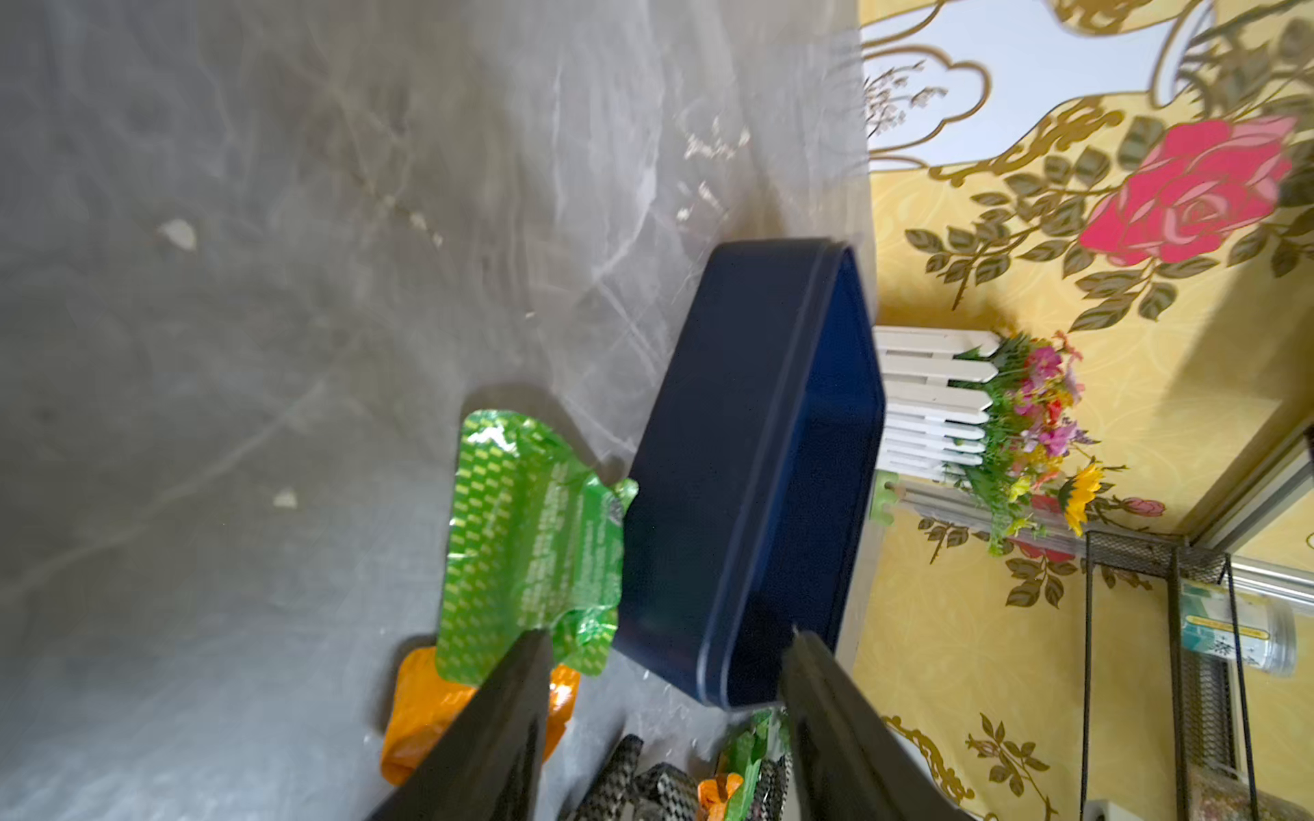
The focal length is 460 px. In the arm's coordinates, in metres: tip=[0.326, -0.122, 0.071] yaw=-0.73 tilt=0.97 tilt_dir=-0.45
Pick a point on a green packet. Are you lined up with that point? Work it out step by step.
Green packet: at (532, 546)
Spot straight below the gripper: (520, 579)
Offset right in the picture: about 0.005 m
Offset up in the picture: about 0.006 m
Picture right, in the arm's axes = (cos(yaw), sin(yaw)) = (cos(-0.73), sin(-0.73)) = (0.745, -0.667)
Picture up, in the arm's axes = (-sin(yaw), cos(yaw)) = (0.667, 0.745)
Move = offset right * picture right + offset up * picture up = 0.005 * (0.745, -0.667) + 0.006 * (0.667, 0.745) = (0.008, 0.001) m
New position = tip + move = (0.326, -0.122) + (0.008, 0.001) = (0.334, -0.121) m
Length of the move = sqrt(0.008^2 + 0.001^2) = 0.008 m
Lined up (within 0.02 m)? 0.008 < 0.02, so yes
